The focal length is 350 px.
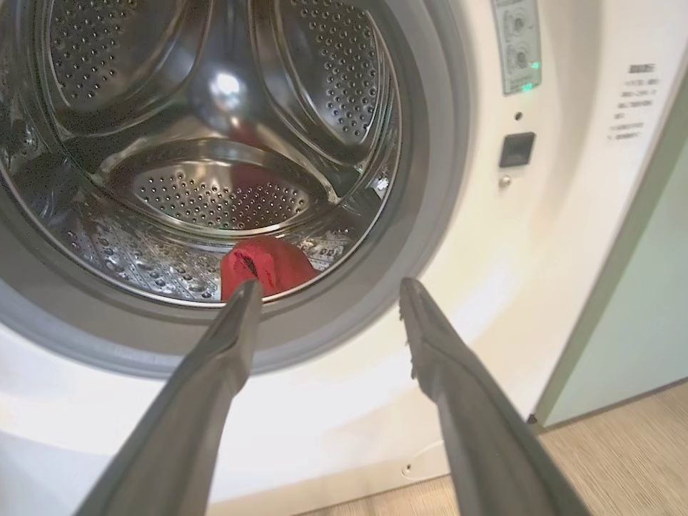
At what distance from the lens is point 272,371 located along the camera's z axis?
1.026 feet

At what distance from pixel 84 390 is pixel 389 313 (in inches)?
9.87

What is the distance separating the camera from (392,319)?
0.308m

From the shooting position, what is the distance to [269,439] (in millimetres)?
344

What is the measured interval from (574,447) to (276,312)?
520 mm

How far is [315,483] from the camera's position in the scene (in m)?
0.421

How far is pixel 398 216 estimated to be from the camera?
26.1 centimetres

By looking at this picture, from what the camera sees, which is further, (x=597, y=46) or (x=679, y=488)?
(x=679, y=488)

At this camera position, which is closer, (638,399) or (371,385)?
(371,385)

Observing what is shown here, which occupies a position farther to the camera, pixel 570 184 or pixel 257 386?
pixel 257 386

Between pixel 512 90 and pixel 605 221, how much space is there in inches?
5.24

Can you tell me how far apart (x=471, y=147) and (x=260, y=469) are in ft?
1.211

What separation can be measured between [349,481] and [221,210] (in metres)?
0.413

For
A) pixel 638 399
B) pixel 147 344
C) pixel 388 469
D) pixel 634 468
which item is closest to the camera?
pixel 147 344

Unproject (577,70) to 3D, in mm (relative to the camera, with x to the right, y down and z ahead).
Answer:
(134, -107, 196)

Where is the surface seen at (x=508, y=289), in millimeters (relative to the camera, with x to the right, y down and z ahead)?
(134, 25, 289)

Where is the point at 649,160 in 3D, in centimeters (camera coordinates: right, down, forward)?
(23.4, -7.4, 26.3)

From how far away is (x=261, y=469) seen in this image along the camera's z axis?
0.374 meters

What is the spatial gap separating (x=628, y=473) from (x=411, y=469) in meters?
0.329

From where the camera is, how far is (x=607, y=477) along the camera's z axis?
1.624ft

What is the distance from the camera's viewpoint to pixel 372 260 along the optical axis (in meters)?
0.284

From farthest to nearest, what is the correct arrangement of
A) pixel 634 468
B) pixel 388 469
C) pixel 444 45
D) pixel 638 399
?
pixel 638 399 → pixel 634 468 → pixel 388 469 → pixel 444 45

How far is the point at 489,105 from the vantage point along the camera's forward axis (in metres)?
0.208
